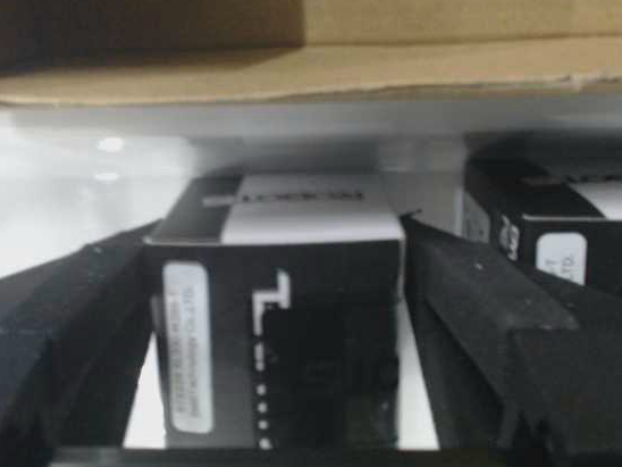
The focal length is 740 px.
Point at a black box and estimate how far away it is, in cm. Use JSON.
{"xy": [274, 268], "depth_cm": 13.3}
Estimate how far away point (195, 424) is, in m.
0.14
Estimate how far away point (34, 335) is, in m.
0.09
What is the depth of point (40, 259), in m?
0.20
